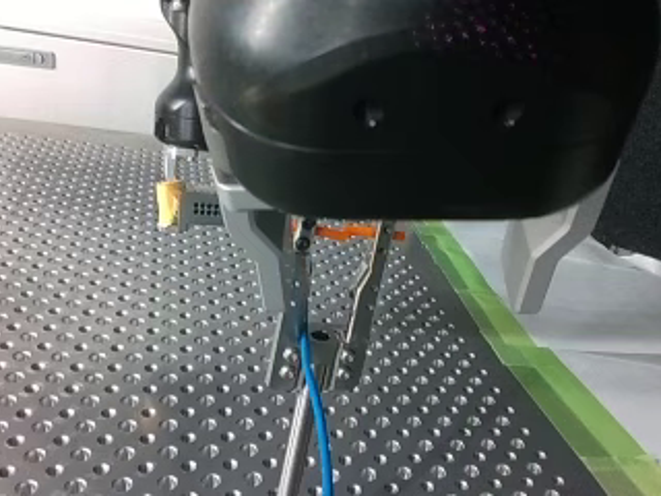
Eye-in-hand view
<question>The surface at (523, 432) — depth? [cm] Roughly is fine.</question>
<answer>38 cm.</answer>
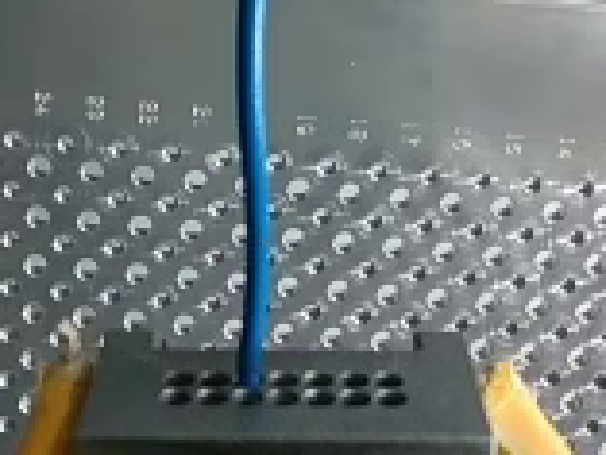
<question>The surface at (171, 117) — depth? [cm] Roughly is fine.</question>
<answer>44 cm.</answer>
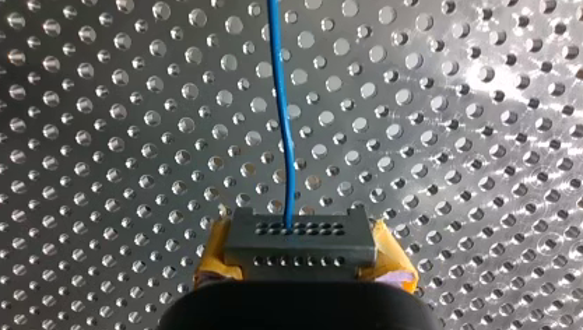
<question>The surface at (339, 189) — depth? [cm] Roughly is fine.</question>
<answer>26 cm.</answer>
